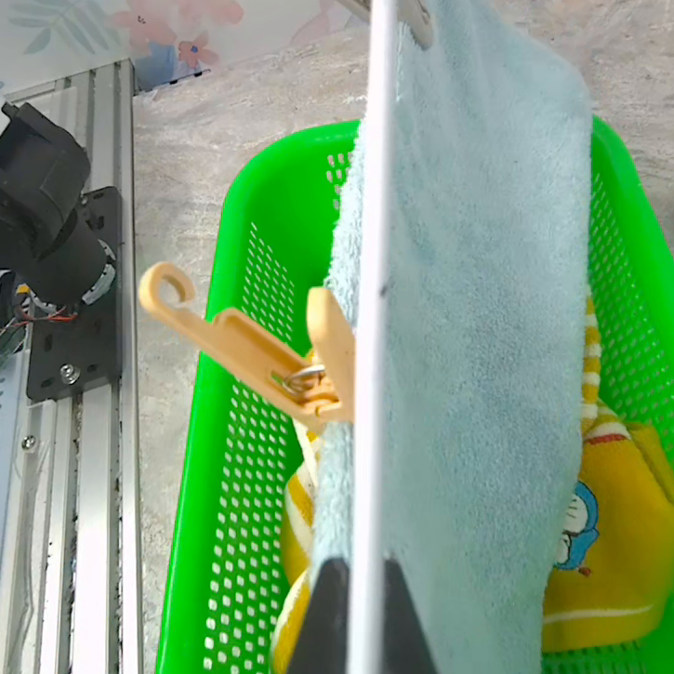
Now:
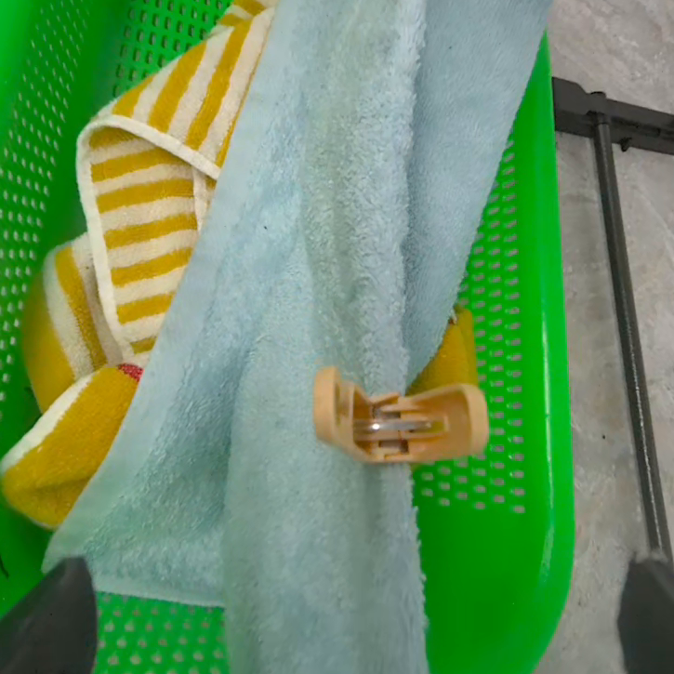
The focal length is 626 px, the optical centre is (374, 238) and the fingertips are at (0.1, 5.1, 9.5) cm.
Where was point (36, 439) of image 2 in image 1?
[284, 617]
